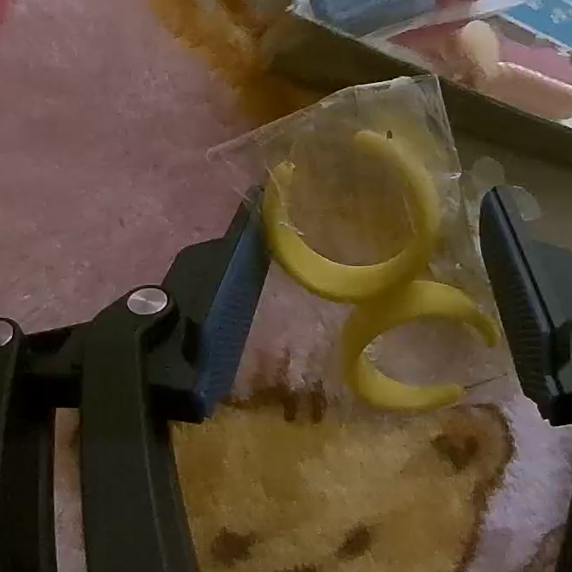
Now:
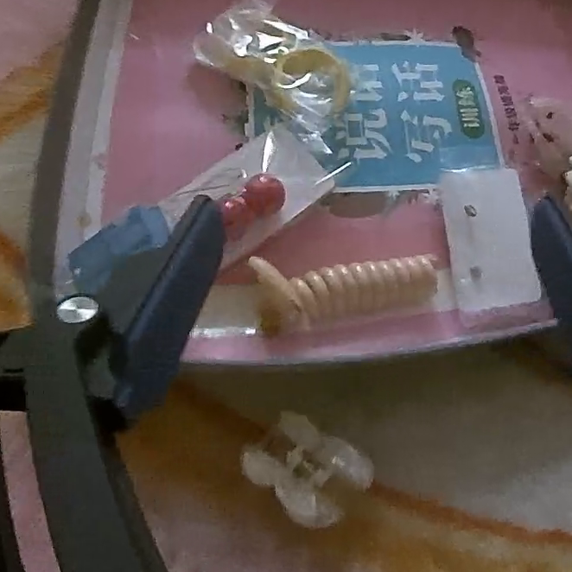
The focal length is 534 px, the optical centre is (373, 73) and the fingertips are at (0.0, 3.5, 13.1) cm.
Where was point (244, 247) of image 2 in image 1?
[445, 17]
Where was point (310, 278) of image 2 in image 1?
[496, 62]
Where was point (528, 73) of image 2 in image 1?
out of view
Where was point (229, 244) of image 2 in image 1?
[435, 9]
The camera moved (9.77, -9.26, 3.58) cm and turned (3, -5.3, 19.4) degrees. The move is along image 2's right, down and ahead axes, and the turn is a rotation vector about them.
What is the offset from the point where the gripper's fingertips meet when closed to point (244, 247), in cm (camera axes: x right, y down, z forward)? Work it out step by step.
Match in image 1: (445, 17)
Lens distortion: significant, but it mostly cancels in the depth
Without the rotation = (445, 17) rotated by (-3, 5.3, -19.4) degrees = (476, 15)
Shift in x = 476 - 244 = 232 px
Pixels from centre = 476 - 373 = 103 px
Depth = (focal length × move right - pixels from centre × move ahead) / shift = (534 × 9.77 - 103 × 3.58) / 232 = (5217.18 - 368.74) / 232 = 4848.44 / 232 = 20.9 cm
Right of the camera ≈ -5.4 cm
Down from the camera ≈ 7.2 cm
Offset = (right, down, depth) - fingertips = (-5.4, 7.2, 20.9) - (0.0, 3.5, 13.1) = (-5.4, 3.7, 7.8) cm
If I closed now, would that point be between the fingertips? no
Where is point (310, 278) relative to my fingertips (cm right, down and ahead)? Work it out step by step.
Match in image 1: (496, 62)
Lens distortion: significant, but it mostly cancels in the depth
Without the rotation = (496, 62) rotated by (-3, 5.3, -19.4) degrees = (542, 40)
Shift in y = 40 - 278 = -238 px
Pixels from centre = 40 - 73 = -33 px
Depth = (focal length × move down - pixels from centre × move ahead) / shift = (534 × (-9.26) - (-33) × 3.58) / (-238) = (-4944.84 - (-118.14)) / (-238) = -4826.7 / (-238) = 20.3 cm
Right of the camera ≈ -2.5 cm
Down from the camera ≈ 8.3 cm
Offset = (right, down, depth) - fingertips = (-2.5, 8.3, 20.3) - (0.0, 3.5, 13.1) = (-2.5, 4.8, 7.2) cm
If I closed now, would that point be between the fingertips? no
